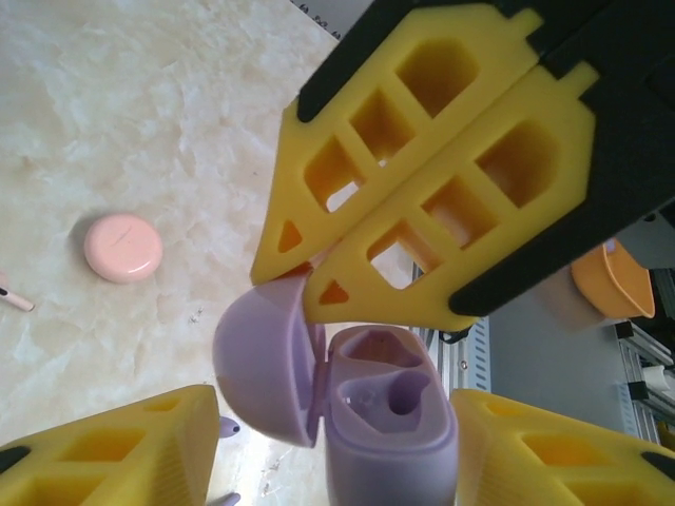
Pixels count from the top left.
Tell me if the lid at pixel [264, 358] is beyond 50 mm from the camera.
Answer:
Yes.
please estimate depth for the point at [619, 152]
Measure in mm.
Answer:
About 56 mm.
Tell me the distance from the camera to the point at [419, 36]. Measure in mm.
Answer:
About 65 mm.
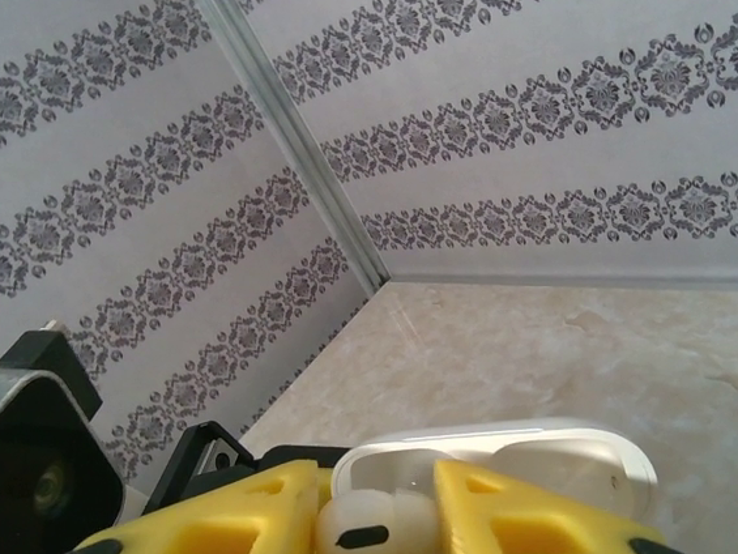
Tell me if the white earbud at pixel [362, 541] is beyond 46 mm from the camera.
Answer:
Yes.
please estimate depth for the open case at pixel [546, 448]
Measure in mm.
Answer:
About 92 mm.
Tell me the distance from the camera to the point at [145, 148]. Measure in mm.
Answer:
About 671 mm.
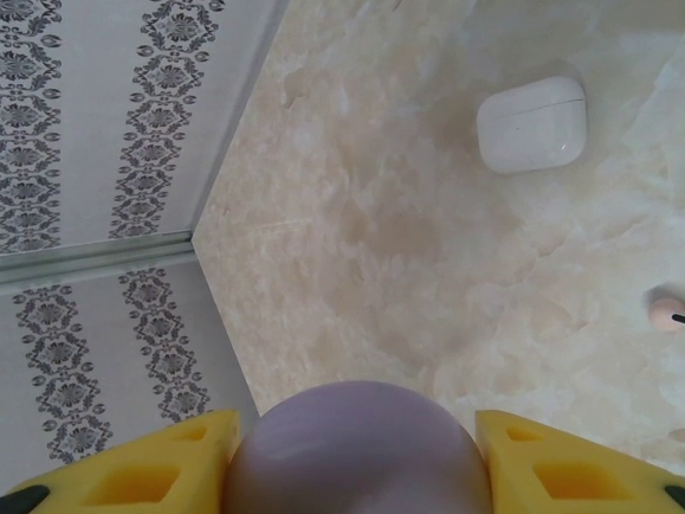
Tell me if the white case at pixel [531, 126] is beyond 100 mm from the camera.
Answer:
Yes.
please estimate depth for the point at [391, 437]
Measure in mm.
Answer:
About 75 mm.
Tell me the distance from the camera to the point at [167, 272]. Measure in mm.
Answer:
About 758 mm.
